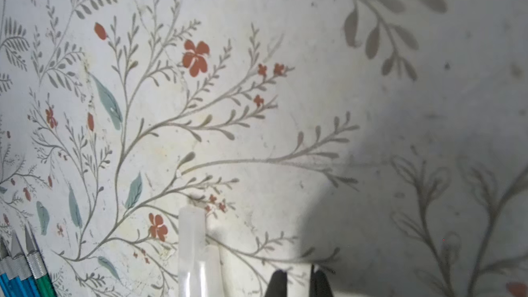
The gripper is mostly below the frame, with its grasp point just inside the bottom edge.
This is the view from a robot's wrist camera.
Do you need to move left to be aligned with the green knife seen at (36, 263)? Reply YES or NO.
YES

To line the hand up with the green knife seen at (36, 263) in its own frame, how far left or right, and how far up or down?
left by 240 millimetres and down by 118 millimetres

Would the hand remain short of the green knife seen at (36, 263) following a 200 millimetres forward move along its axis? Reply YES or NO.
NO

